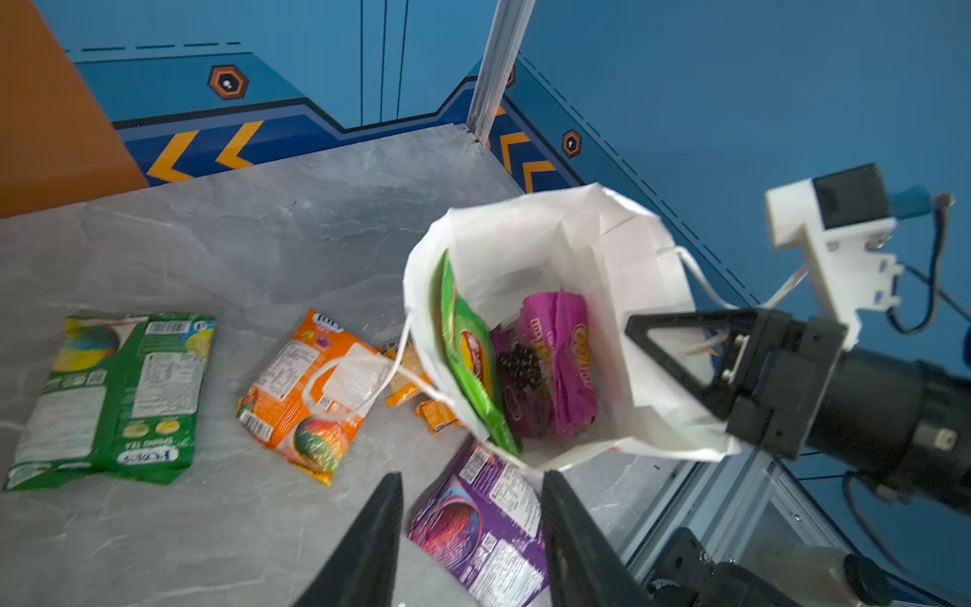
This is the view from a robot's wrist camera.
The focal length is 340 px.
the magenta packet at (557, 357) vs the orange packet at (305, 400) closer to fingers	magenta packet
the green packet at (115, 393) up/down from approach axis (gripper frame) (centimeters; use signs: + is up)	-13.8
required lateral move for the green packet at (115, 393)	left
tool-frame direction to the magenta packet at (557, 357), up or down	down
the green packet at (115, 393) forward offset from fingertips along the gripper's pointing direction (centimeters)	19.8
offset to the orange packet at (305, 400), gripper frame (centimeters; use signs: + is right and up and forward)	-17.6, -16.6, 21.9
